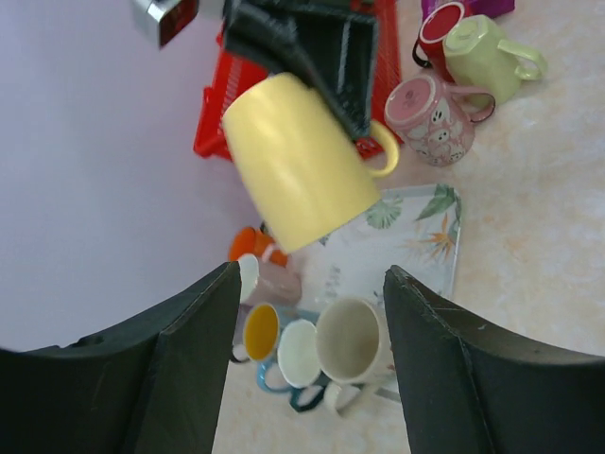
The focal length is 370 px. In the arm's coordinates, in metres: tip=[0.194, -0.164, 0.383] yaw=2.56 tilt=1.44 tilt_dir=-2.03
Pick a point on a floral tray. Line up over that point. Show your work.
Floral tray: at (410, 229)
Spot straight below the gripper: (567, 373)
Gap right in the image ~ -0.139 m
Gap up in the image ~ 0.219 m
Image right, in the arm's axes = (cos(yaw), sin(yaw)) = (cos(2.56), sin(2.56)) = (-0.836, 0.549)
Image up, in the arm's axes = (-sin(yaw), cos(yaw)) = (-0.549, -0.836)
Move = gap right * image right + gap up * image up = -0.139 * (-0.836, 0.549) + 0.219 * (-0.549, -0.836) = (-0.004, -0.259) m
Goal = tip + move = (0.194, -0.164) + (-0.004, -0.259) = (0.190, -0.423) m
Distance to move = sqrt((-0.004)**2 + (-0.259)**2) = 0.259 m
Lined up to begin with (within 0.02 m)? 0.259 >= 0.02, so no
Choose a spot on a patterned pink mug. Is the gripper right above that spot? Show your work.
Patterned pink mug: at (423, 113)
Spot straight below the gripper: (567, 373)
Gap right in the image ~ -0.039 m
Gap up in the image ~ 0.306 m
Image right, in the arm's axes = (cos(yaw), sin(yaw)) = (cos(2.56), sin(2.56)) = (-0.836, 0.549)
Image up, in the arm's axes = (-sin(yaw), cos(yaw)) = (-0.549, -0.836)
Move = gap right * image right + gap up * image up = -0.039 * (-0.836, 0.549) + 0.306 * (-0.549, -0.836) = (-0.135, -0.277) m
Goal = tip + move = (0.194, -0.164) + (-0.135, -0.277) = (0.059, -0.441) m
Distance to move = sqrt((-0.135)**2 + (-0.277)**2) = 0.308 m
Lined up (within 0.02 m)? 0.308 >= 0.02, so no
